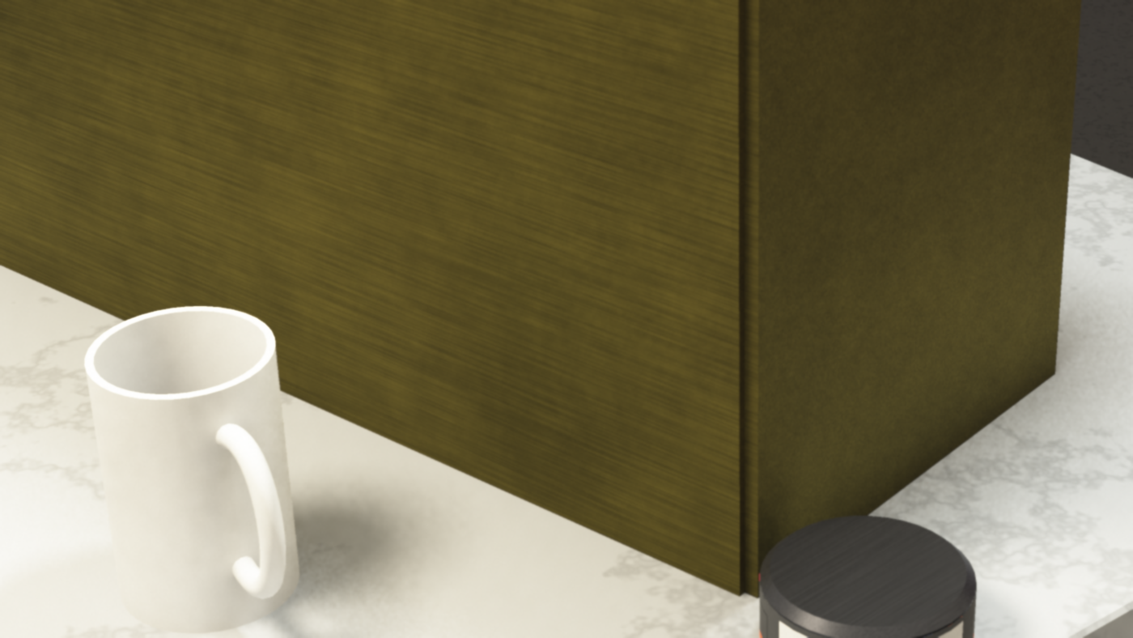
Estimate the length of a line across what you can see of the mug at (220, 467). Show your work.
True size: about 7.4 cm
Edge pixels: (102, 480), (287, 460)
Apparent size = sqrt((287 - 102)^2 + (480 - 460)^2) = 186 px
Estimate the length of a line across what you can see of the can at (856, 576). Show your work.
True size: about 8.4 cm
Edge pixels: (759, 576), (975, 576)
Apparent size = 975 - 759 = 216 px
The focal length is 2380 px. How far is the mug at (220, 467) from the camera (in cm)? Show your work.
Depth = focal length * true size / apparent size = 2380 * 7.4 / 186 = 94.7 cm
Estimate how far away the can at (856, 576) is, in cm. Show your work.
Depth = focal length * true size / apparent size = 2380 * 8.4 / 216 = 92.6 cm
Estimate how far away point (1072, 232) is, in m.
1.266
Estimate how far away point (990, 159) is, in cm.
102.5
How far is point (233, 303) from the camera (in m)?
1.146
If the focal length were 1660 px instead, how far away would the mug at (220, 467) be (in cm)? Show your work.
Depth = focal length * true size / apparent size = 1660 * 7.4 / 186 = 66.0 cm
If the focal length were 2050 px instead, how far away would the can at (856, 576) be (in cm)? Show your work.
Depth = focal length * true size / apparent size = 2050 * 8.4 / 216 = 79.7 cm
